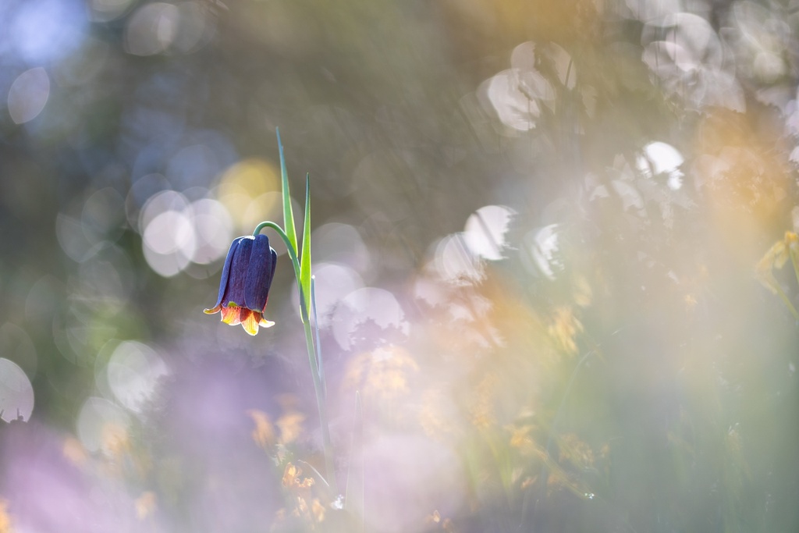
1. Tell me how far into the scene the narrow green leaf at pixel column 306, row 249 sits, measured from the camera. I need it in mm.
about 221 mm
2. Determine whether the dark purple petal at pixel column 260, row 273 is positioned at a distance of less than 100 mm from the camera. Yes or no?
no
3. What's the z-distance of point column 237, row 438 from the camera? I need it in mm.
about 272 mm
